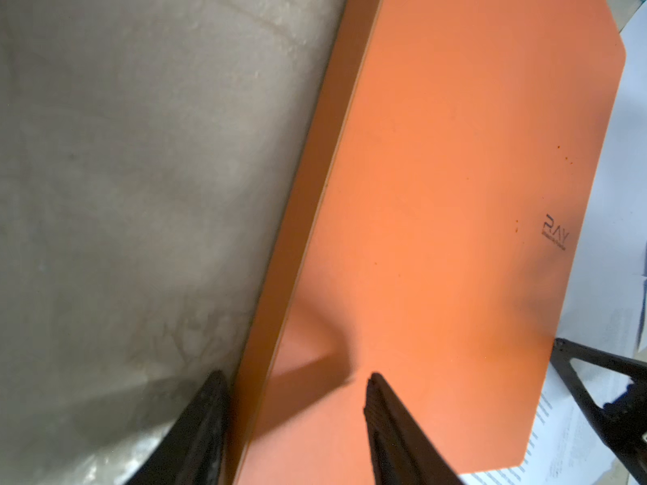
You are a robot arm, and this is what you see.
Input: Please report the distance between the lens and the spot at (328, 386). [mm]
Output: Approximately 97 mm
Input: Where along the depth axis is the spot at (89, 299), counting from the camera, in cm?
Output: Approximately 7 cm
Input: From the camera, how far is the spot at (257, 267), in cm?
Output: Approximately 10 cm
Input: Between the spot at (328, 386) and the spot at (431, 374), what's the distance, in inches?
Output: Approximately 2 in
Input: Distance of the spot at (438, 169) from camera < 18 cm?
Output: Yes
